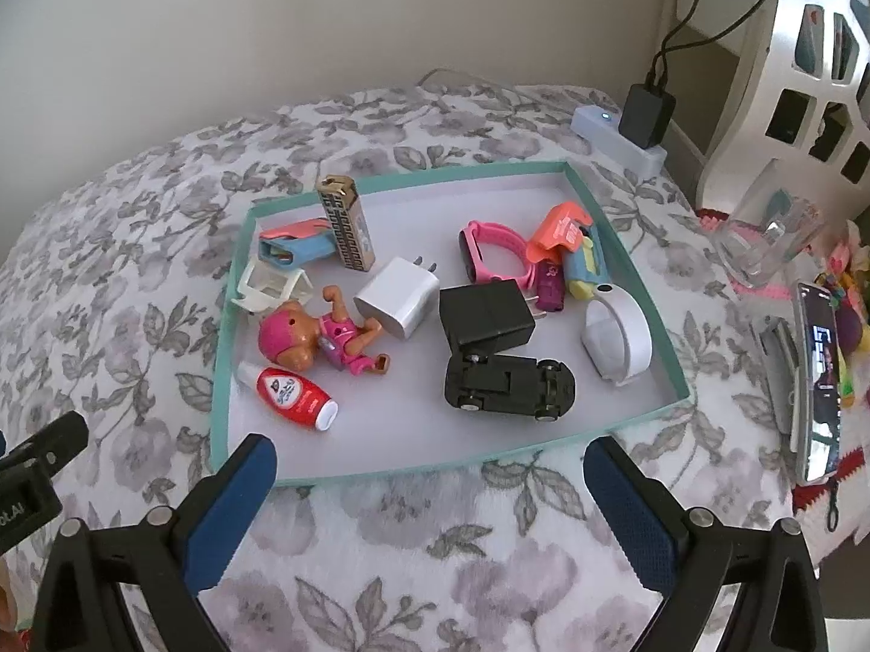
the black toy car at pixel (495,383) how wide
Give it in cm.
3.2 cm.
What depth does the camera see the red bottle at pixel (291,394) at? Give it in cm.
20.9 cm.
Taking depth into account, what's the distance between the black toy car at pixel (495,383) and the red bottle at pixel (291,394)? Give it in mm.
119 mm.
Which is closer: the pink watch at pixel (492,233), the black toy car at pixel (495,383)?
The black toy car.
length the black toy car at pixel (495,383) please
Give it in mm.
74 mm.
